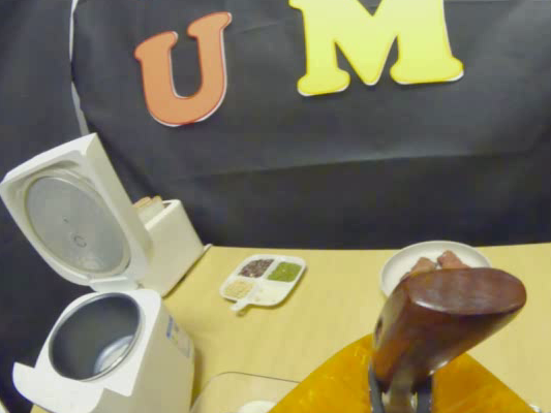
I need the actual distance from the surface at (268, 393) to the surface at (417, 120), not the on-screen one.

The straight-line distance between the surface at (268, 393) and the surface at (417, 120) is 643 mm.

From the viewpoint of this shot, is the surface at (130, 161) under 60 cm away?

no

